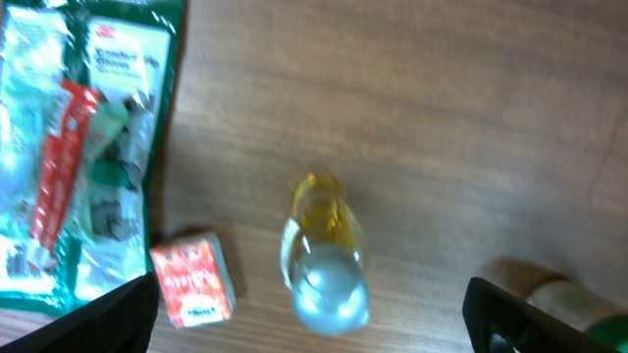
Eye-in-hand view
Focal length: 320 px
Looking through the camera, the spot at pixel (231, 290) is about 28.3 cm away.
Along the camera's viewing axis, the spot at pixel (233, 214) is 28.4 cm out.
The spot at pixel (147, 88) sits 25.4 cm from the camera.
